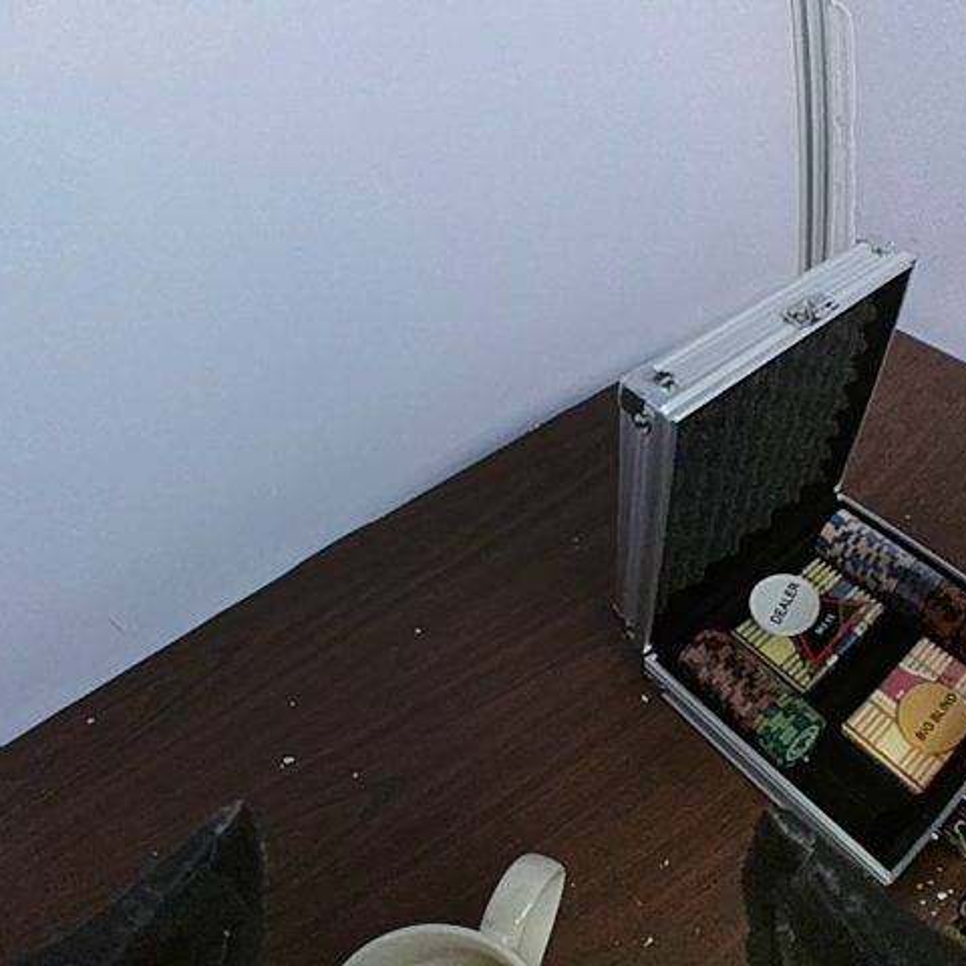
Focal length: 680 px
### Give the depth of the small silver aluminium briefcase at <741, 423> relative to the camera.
331 mm

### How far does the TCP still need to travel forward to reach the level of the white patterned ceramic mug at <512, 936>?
77 mm

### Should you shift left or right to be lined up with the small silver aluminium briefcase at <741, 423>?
right

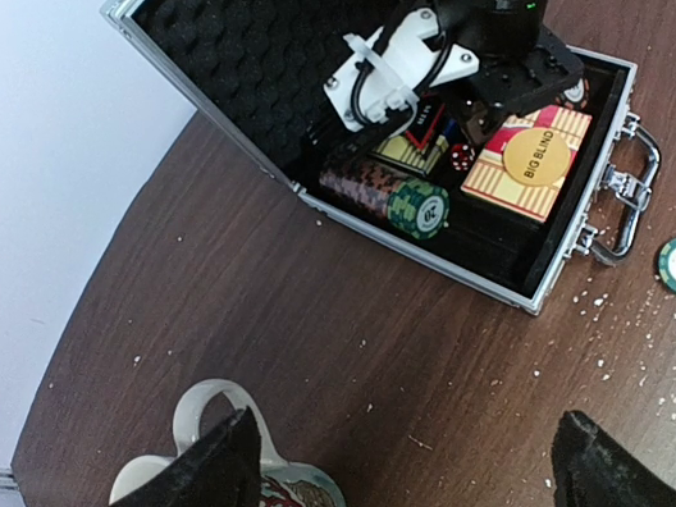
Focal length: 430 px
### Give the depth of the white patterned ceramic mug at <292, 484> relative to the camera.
219 mm

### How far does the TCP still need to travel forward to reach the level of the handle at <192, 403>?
70 mm

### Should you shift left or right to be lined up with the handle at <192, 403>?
left

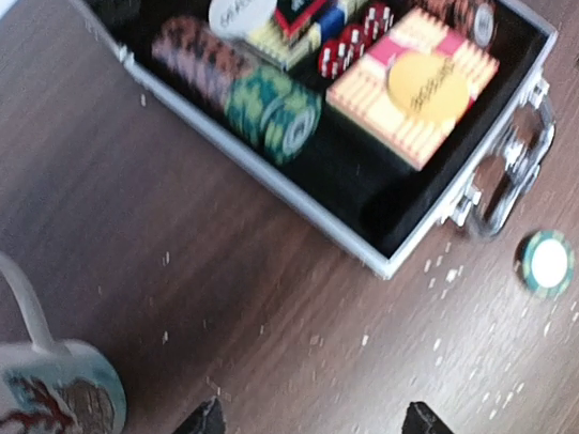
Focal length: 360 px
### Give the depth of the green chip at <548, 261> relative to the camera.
185 mm

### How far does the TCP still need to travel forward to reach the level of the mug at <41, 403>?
13 mm

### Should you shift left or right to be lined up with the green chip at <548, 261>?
right

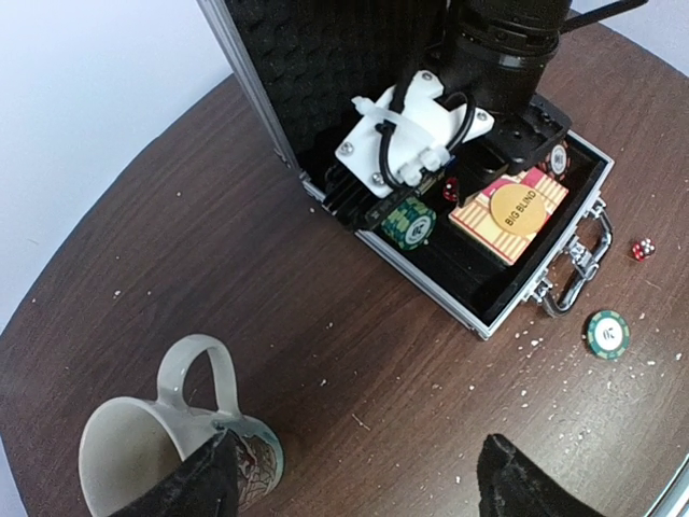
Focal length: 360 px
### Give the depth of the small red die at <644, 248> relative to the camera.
246 mm

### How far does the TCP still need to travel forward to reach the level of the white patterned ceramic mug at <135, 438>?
63 mm

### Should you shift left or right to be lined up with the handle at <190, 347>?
left

